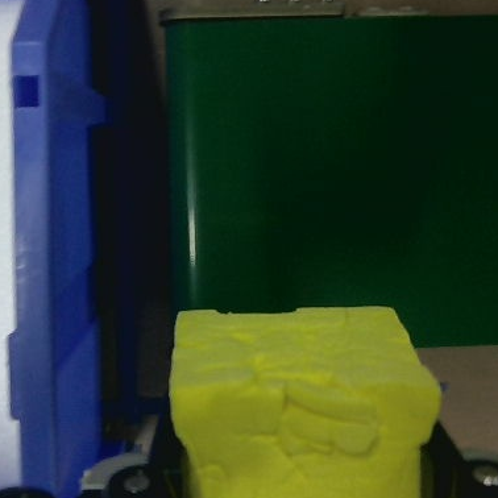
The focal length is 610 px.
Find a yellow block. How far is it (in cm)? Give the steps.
Location: (299, 409)
Edge pixels: (170, 412), (439, 412)
Size in pixels = 439 − 170 = 269 px
Real size ≈ 5.7 cm
Distance = focal length × real size / size in pixels = 610 × 5.7 / 269 = 12.9 cm
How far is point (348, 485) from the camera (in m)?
0.130
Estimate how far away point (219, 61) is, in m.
0.258
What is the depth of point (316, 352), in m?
0.143
